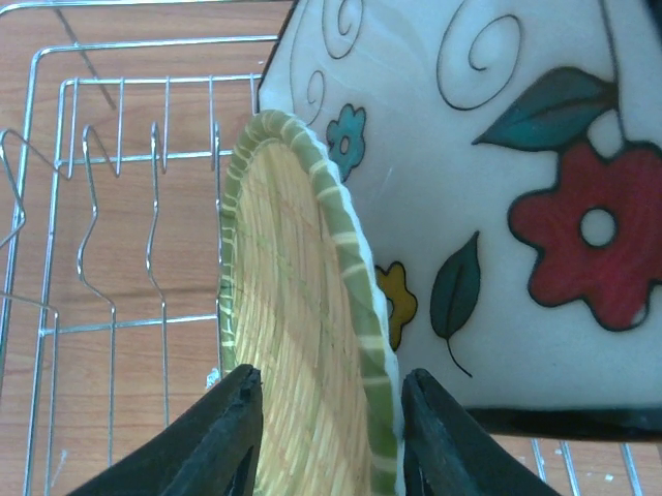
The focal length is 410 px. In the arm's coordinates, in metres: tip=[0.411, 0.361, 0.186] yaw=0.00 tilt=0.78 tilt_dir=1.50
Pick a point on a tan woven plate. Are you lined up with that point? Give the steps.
Tan woven plate: pixel (304, 315)
Going straight down, the gripper lands at: (321, 375)
Offset right in the image ≈ -0.009 m
Offset up in the image ≈ 0.022 m
Image right, in the arm's axes = (cos(yaw), sin(yaw)) = (cos(0.00), sin(0.00)) = (1.000, 0.000)
Image up, in the arm's axes = (-sin(yaw), cos(yaw)) = (0.000, 1.000)
Move = offset right * image right + offset up * image up = -0.009 * (1.000, 0.000) + 0.022 * (0.000, 1.000) = (-0.009, 0.022) m
New position = tip + move = (0.411, 0.361) + (-0.009, 0.022) = (0.402, 0.383) m
Distance to move = sqrt((-0.009)^2 + 0.022^2) = 0.024 m
Lined up (within 0.02 m)? 0.024 >= 0.02, so no
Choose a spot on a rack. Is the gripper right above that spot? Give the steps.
Rack: pixel (90, 144)
Going straight down, the gripper lands at: (321, 375)
Offset right in the image ≈ -0.169 m
Offset up in the image ≈ 0.161 m
Image right, in the arm's axes = (cos(yaw), sin(yaw)) = (cos(0.00), sin(0.00)) = (1.000, 0.000)
Image up, in the arm's axes = (-sin(yaw), cos(yaw)) = (0.000, 1.000)
Move = offset right * image right + offset up * image up = -0.169 * (1.000, 0.000) + 0.161 * (0.000, 1.000) = (-0.169, 0.161) m
New position = tip + move = (0.411, 0.361) + (-0.169, 0.161) = (0.242, 0.522) m
Distance to move = sqrt((-0.169)^2 + 0.161^2) = 0.233 m
Lined up (within 0.02 m)? 0.233 >= 0.02, so no
